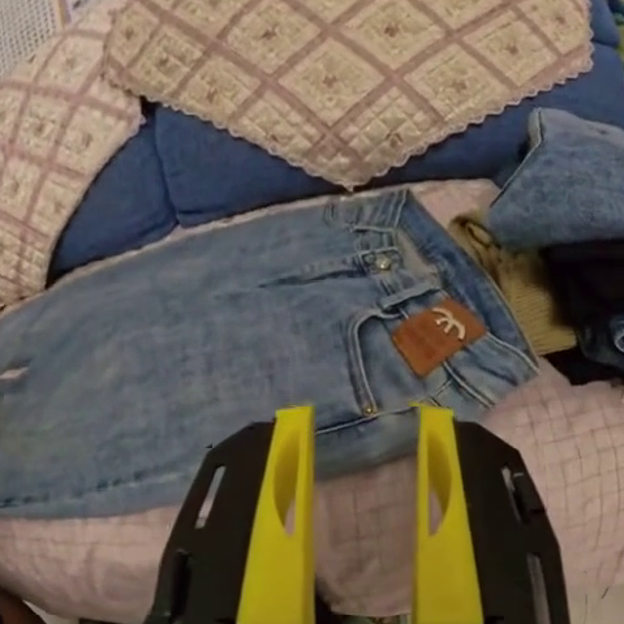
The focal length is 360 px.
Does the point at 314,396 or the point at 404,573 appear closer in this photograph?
the point at 404,573

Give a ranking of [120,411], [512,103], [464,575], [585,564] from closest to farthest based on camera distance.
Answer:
[464,575], [585,564], [120,411], [512,103]

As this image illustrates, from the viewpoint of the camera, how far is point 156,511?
0.26 m

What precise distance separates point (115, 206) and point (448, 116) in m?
0.65

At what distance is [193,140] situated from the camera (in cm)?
66.7

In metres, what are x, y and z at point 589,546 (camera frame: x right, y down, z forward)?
(0.218, 0.174, 0.188)

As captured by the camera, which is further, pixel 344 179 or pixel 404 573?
pixel 344 179

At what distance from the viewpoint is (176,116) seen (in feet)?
2.19

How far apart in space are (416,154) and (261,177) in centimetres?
27.3

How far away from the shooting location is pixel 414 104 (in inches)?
22.46

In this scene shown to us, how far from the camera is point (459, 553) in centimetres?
5.7

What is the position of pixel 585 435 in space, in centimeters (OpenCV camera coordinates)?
(21.4, 8.6, 22.0)

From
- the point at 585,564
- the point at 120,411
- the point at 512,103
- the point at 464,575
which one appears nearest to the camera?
the point at 464,575

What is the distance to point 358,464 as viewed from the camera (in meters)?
0.24

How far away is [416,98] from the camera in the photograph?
0.57m

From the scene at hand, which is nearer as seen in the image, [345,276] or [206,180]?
[345,276]

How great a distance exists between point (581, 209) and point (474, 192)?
0.40 meters

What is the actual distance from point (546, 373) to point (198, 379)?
1.018ft

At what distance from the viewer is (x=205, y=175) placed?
2.257 feet

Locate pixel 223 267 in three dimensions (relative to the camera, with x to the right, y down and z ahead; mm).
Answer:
(-125, -65, 525)

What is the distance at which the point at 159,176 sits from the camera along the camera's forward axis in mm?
732

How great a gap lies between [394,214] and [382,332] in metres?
0.29

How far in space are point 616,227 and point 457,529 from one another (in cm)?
26.3
